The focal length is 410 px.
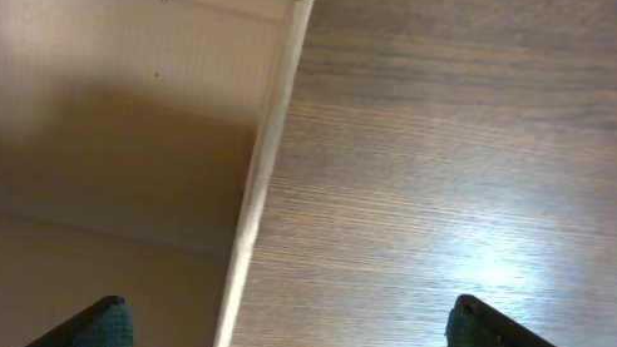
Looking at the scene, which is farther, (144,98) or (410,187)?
(410,187)

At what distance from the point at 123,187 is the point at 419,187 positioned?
6.32 inches

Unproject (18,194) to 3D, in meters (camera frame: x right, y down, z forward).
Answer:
(-0.157, 0.011, 0.212)

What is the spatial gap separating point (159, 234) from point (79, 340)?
15.9 centimetres

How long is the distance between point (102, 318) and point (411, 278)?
198 millimetres

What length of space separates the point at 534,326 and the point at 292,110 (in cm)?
20.8

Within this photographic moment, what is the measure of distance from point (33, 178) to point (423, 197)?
0.211 meters

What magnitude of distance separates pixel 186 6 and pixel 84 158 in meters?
0.095

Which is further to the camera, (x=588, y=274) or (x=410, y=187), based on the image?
(x=588, y=274)

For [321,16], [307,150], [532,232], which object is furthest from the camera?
[532,232]

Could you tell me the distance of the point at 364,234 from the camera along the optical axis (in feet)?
0.768

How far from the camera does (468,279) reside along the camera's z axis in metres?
0.249

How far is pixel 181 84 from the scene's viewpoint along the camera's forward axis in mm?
200

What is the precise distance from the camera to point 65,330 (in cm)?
7.3

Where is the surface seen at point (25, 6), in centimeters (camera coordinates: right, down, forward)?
(-13.2, -7.8, 18.3)

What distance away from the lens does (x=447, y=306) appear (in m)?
0.254

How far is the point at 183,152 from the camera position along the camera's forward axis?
0.691 ft

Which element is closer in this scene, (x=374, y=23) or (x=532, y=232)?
(x=374, y=23)

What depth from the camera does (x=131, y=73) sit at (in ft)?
0.644

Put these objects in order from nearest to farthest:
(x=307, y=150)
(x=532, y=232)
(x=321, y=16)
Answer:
(x=321, y=16) → (x=307, y=150) → (x=532, y=232)

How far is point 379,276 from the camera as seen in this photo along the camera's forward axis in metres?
0.244

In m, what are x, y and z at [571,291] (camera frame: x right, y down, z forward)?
(0.163, 0.073, 0.257)

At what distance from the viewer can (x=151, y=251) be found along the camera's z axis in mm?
222
